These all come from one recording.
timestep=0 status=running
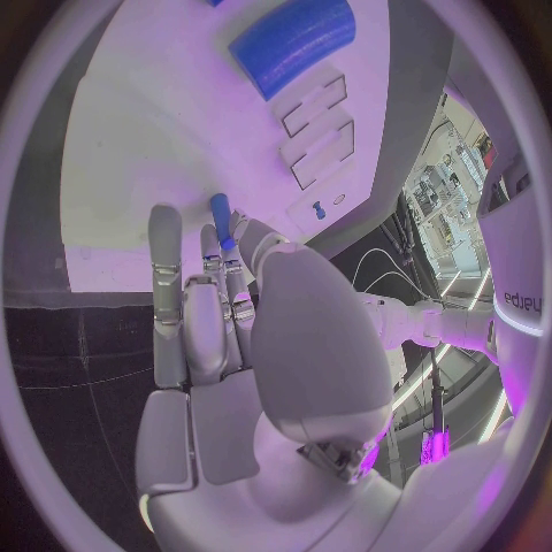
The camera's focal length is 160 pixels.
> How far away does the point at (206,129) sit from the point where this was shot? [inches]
I'd say 3.2 inches.
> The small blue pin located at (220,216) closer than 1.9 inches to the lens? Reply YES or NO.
NO
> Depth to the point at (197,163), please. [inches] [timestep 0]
Somewhere near 3.9 inches.
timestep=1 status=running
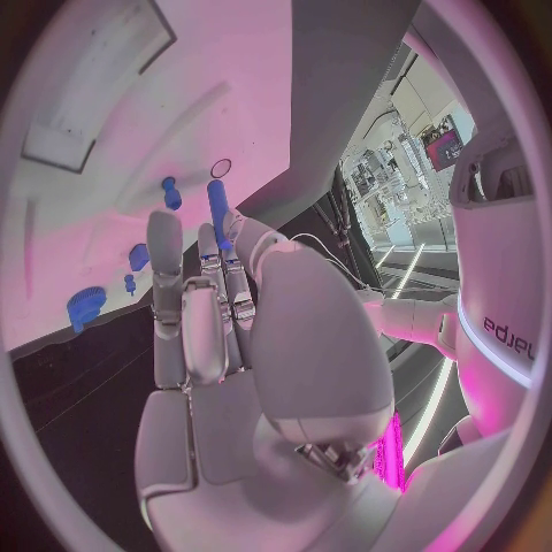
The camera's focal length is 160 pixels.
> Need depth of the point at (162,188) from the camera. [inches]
Depth: 4.0 inches.
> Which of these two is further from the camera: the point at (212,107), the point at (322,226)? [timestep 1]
The point at (322,226) is further away.
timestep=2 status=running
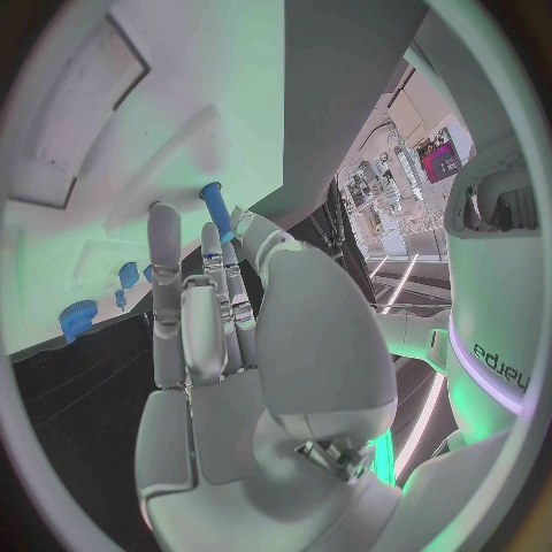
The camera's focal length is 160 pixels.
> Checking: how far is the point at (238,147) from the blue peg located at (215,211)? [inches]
approx 1.8 inches
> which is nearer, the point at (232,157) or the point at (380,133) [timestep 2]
The point at (232,157) is nearer.
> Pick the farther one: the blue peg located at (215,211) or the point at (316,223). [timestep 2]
It would be the point at (316,223).
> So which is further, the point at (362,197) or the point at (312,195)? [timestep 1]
My answer is the point at (362,197).
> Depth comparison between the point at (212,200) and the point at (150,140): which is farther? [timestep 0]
The point at (212,200) sits farther back.
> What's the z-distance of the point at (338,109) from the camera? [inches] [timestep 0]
The depth is 3.5 inches.
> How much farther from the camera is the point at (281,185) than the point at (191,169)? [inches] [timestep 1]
6.3 inches.
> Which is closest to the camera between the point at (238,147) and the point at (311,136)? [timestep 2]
That would be the point at (238,147).
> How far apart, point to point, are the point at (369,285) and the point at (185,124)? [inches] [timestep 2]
It comes to 72.0 inches.
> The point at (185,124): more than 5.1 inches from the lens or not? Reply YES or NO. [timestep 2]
NO
